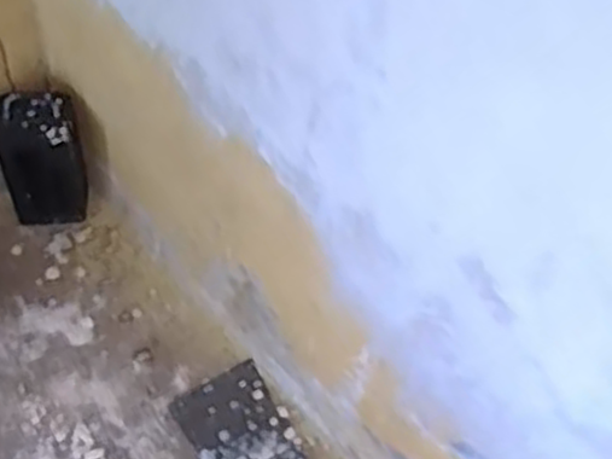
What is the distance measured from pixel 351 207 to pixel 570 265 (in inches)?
11.16

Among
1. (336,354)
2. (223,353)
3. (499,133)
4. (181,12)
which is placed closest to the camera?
(499,133)

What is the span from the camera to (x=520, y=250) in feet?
2.860

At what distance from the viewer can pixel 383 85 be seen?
0.870 metres

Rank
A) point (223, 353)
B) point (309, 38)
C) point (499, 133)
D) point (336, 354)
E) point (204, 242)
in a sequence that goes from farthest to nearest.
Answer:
1. point (223, 353)
2. point (204, 242)
3. point (336, 354)
4. point (309, 38)
5. point (499, 133)

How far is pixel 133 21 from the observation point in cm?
122.5

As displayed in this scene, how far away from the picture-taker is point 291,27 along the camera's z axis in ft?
3.079

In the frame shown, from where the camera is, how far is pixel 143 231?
1735 millimetres

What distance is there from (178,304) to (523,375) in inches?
31.33

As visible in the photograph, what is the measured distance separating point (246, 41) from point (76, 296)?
30.68 inches

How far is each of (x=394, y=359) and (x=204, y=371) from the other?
599mm

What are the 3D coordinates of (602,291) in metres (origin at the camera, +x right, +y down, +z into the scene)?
(0.261, 0.056, 0.822)

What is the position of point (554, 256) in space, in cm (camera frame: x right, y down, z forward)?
(22.4, 2.5, 84.1)

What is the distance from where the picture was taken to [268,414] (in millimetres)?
1542

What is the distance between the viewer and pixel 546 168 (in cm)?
80.9

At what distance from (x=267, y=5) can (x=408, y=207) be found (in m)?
0.255

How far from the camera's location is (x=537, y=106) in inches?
30.88

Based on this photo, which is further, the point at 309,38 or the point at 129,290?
the point at 129,290

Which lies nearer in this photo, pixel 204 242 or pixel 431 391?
pixel 431 391

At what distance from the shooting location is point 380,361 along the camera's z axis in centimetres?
119.4

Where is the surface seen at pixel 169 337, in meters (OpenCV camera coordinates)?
(-0.247, 0.195, 1.620)

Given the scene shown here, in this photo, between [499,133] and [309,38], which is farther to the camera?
[309,38]

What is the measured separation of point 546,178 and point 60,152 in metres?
0.931
